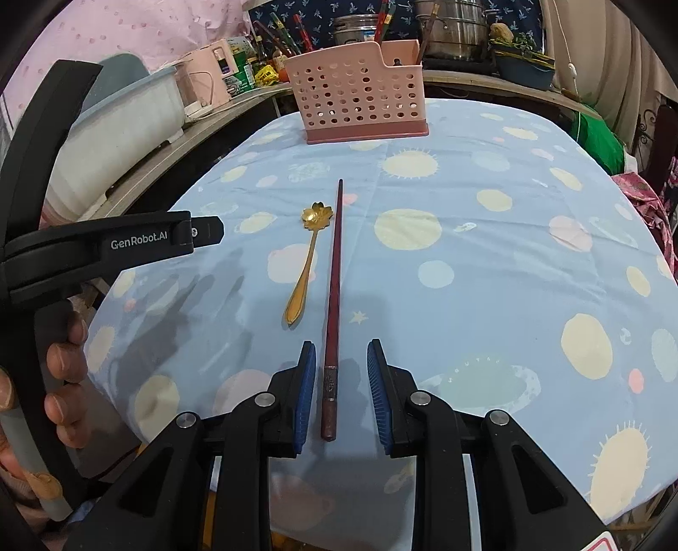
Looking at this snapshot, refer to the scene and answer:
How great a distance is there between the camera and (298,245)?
217mm

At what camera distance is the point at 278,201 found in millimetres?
269

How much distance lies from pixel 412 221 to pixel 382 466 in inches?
7.03

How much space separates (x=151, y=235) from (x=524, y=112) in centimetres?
68.2

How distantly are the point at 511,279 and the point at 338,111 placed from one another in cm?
31.4

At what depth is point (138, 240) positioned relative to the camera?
0.258ft

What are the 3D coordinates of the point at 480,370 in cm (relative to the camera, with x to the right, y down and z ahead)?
(7.7, 4.7, 12.4)

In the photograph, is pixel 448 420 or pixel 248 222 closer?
pixel 448 420

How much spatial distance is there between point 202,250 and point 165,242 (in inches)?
6.83

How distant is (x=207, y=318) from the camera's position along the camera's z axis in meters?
0.188

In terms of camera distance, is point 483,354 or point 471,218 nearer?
point 483,354

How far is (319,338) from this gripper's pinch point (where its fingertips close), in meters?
0.033

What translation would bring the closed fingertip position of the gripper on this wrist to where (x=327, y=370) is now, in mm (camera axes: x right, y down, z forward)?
(-8, 11, 10)

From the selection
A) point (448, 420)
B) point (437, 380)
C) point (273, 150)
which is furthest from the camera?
point (273, 150)

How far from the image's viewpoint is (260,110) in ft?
2.207

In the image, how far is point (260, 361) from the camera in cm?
15.6

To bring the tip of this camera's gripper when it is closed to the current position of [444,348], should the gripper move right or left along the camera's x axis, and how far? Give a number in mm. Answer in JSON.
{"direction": "right", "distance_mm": 57}

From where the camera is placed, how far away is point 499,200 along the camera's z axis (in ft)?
0.665

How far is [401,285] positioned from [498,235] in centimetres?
9.4

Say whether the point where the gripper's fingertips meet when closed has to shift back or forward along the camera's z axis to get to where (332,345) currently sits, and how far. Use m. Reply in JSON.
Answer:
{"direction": "forward", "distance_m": 0.021}

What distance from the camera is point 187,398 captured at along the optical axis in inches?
5.78

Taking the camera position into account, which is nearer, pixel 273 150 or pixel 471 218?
pixel 471 218

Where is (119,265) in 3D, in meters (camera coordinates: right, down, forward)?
(-0.084, -0.007, 0.073)

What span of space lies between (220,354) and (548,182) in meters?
0.359

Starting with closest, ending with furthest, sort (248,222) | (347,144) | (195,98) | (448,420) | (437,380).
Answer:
(448,420), (437,380), (248,222), (347,144), (195,98)

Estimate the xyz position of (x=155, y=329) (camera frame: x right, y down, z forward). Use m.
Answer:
(-0.168, 0.041, 0.192)

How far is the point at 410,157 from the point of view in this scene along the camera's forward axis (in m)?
0.277
